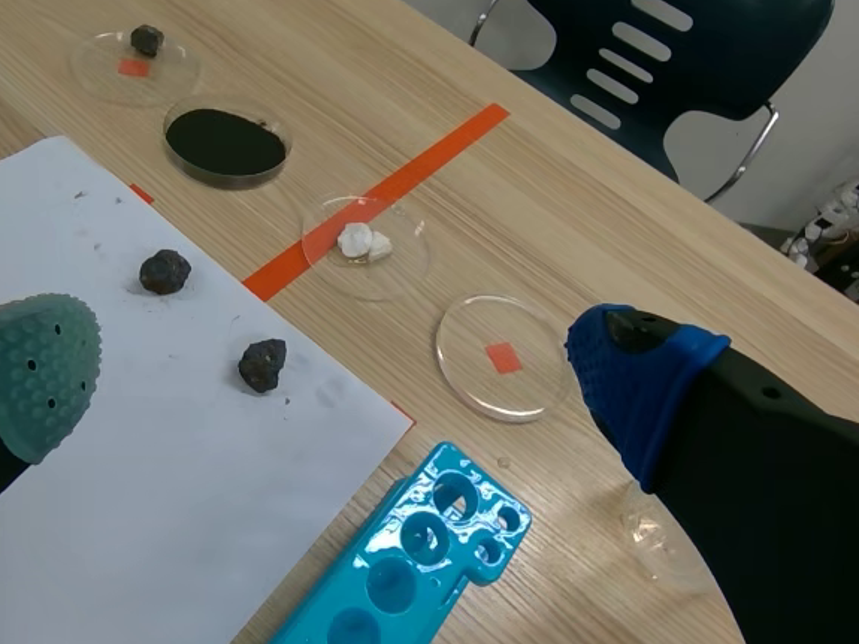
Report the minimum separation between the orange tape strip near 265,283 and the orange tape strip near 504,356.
12.1cm
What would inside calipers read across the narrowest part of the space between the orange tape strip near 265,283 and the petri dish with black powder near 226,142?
4.7cm
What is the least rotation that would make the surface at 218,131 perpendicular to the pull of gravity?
3°
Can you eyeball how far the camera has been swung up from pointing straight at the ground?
39°
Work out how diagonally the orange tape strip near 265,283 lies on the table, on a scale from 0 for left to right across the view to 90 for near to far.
55°
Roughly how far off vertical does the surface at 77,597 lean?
89°
